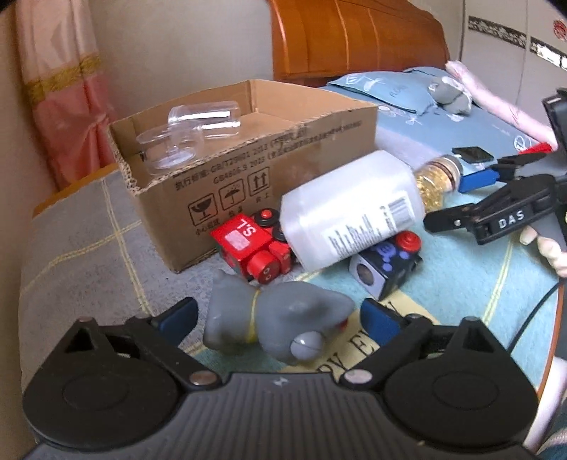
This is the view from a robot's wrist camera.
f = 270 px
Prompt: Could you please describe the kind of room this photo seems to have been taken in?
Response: It looks like a bedroom, with pillows and a wooden headboard in the background.

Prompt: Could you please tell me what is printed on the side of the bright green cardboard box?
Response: The cardboard box is brown rather than bright green, and it has small black handling symbols printed on its side.

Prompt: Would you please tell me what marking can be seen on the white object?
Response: The white object has a black barcode printed near one end.

